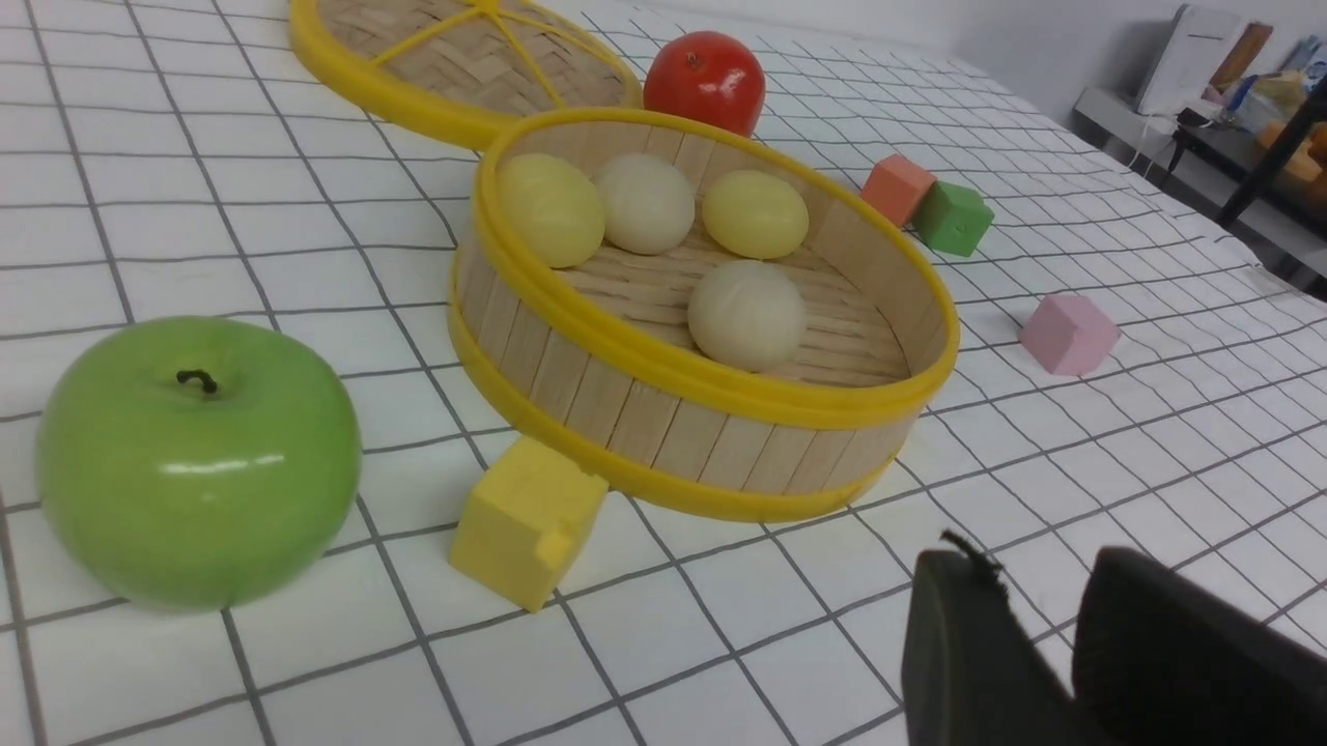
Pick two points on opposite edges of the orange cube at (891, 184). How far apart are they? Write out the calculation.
Actual size ≈ 3.8 cm
Opposite edges: (872, 172), (920, 203)
Size in pixels = sqrt((920 - 872)^2 + (203 - 172)^2) = 57 px
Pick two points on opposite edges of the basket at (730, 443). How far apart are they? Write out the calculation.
Actual size ≈ 18.8 cm
Opposite edges: (474, 209), (909, 426)
Size in pixels = sqrt((909 - 474)^2 + (426 - 209)^2) = 486 px
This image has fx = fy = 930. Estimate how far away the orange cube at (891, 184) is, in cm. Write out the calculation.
Distance from the camera = focal length * actual size / size in pixels = 930 * 3.8 / 57 = 62.0 cm
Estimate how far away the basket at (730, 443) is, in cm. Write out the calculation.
Distance from the camera = focal length * actual size / size in pixels = 930 * 18.8 / 486 = 36.0 cm
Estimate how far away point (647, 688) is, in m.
0.292
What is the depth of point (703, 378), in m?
0.316
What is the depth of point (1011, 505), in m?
0.429
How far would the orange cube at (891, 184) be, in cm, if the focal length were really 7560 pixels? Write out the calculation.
Distance from the camera = focal length * actual size / size in pixels = 7560 * 3.8 / 57 = 504.0 cm
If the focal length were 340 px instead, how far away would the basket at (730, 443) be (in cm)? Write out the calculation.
Distance from the camera = focal length * actual size / size in pixels = 340 * 18.8 / 486 = 13.2 cm
